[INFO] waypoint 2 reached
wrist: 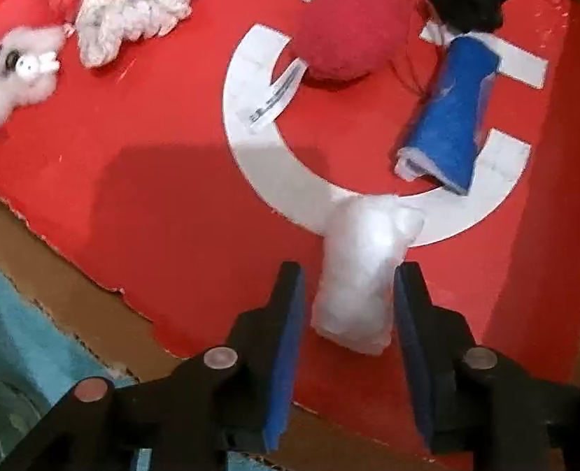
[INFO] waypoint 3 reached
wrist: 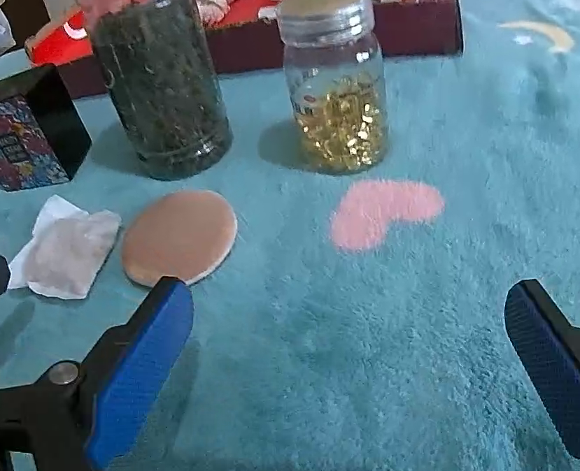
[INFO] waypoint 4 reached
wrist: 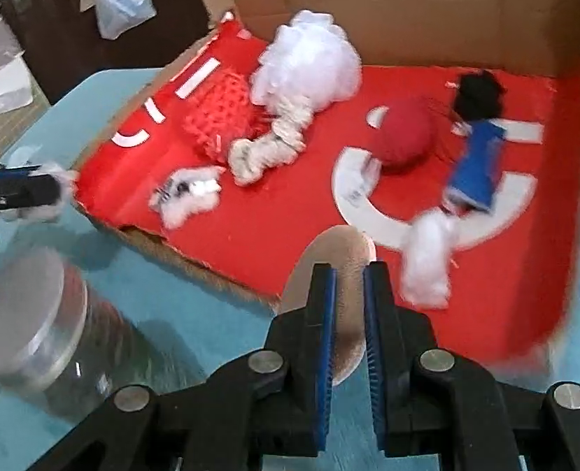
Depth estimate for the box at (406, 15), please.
322 millimetres

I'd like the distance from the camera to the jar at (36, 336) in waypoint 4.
120 millimetres

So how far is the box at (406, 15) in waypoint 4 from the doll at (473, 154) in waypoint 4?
156 millimetres

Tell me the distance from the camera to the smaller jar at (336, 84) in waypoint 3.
168 millimetres

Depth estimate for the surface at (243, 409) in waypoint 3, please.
132 millimetres

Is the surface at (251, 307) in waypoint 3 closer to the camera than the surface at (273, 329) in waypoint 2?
no

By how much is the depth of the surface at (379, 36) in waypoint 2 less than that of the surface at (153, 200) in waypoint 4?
195 millimetres

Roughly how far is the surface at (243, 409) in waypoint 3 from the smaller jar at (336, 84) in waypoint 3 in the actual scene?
129 millimetres

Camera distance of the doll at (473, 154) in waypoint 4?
250 millimetres

